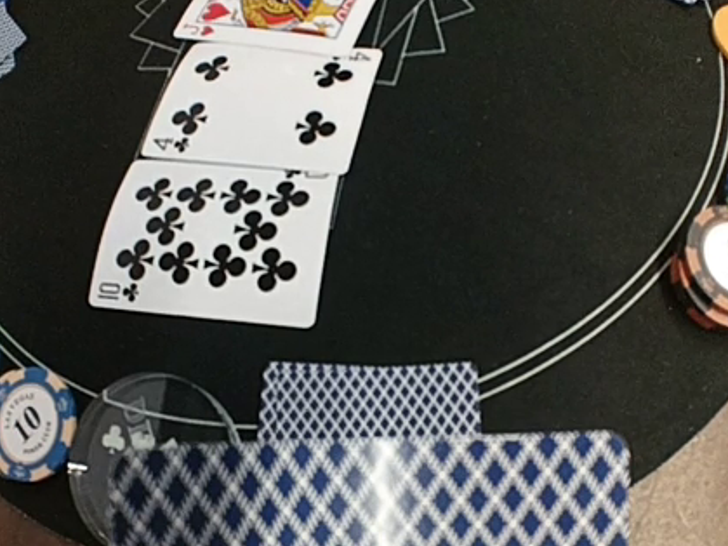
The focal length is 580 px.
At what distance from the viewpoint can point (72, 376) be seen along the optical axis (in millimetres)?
189

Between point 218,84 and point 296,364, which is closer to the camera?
point 296,364

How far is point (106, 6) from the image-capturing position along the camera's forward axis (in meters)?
0.262

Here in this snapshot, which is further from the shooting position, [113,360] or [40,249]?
[40,249]

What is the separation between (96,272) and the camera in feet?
0.654

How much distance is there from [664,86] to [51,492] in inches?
10.89

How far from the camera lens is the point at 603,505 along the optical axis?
0.060 metres

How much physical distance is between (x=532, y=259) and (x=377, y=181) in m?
0.059

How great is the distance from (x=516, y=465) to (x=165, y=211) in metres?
0.175

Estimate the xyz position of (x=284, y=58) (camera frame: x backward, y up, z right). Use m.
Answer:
(-0.229, 0.088, -0.033)

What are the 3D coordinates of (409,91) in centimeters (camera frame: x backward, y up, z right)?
(-21.6, 7.0, 1.7)

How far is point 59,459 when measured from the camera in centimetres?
16.8

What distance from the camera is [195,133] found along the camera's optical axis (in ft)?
0.716

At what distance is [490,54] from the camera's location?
220 millimetres

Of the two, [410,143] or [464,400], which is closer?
[464,400]

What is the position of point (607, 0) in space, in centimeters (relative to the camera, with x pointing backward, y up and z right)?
(-22.7, 12.4, 10.5)

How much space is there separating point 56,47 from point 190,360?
0.617ft

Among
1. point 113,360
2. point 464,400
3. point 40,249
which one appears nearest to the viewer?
point 464,400

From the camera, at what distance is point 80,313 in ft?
0.648

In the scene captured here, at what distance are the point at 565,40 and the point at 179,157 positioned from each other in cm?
16.0

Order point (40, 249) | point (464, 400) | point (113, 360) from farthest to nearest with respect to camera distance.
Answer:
1. point (40, 249)
2. point (113, 360)
3. point (464, 400)

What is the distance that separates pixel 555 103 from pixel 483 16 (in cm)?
5.3

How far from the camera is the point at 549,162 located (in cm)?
19.8
